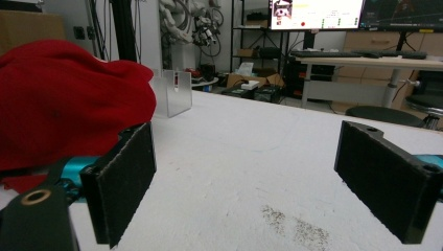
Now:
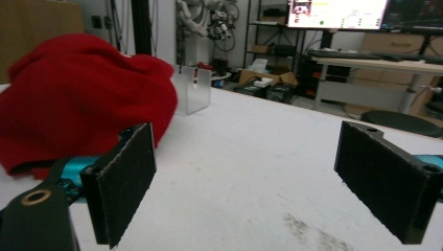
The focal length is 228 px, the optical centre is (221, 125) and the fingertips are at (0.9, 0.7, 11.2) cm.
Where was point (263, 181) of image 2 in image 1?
[243, 176]
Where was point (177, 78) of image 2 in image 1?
[157, 82]
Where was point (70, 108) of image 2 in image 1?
[40, 113]
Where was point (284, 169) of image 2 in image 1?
[264, 164]
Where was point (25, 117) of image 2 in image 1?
out of view
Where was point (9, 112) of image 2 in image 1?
out of view
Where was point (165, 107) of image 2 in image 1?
[143, 109]
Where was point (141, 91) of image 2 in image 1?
[116, 94]
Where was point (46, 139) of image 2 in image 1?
[17, 146]
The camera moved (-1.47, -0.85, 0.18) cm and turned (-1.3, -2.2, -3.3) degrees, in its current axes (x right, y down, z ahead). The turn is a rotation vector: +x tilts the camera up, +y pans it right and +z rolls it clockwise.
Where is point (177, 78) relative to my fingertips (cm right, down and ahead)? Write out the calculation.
Match in image 1: (157, 82)
Lens distortion: small
Without the rotation = (157, 82) rotated by (1.3, 2.2, 3.3) degrees = (169, 74)
Parallax in x = 169 - 177 = -8 px, too small to triangulate
Depth by eye ≈ 35.8 cm
Right of the camera = (x - centre x) * depth / focal length = (177 - 221) * 35.8 / 228 = -6.9 cm
Down from the camera = (y - centre y) * depth / focal length = (78 - 125) * 35.8 / 228 = -7.4 cm
From the fingertips = (right, down, depth) - fingertips = (-6.9, -7.4, 35.8) - (0.9, 0.7, 11.2) = (-7.8, -8.1, 24.6) cm
If I closed now, would that point be between the fingertips? no
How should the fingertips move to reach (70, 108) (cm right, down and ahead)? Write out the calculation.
Match in image 1: (40, 113)
Lens distortion: small, but the point shifts too little to triangulate reliably
Depth by eye ≈ 19.6 cm
Right of the camera = (x - centre x) * depth / focal length = (70 - 221) * 19.6 / 228 = -13.0 cm
Down from the camera = (y - centre y) * depth / focal length = (108 - 125) * 19.6 / 228 = -1.5 cm
From the fingertips = (right, down, depth) - fingertips = (-13.0, -1.5, 19.6) - (0.9, 0.7, 11.2) = (-13.9, -2.2, 8.4) cm
If I closed now, would that point be between the fingertips? no
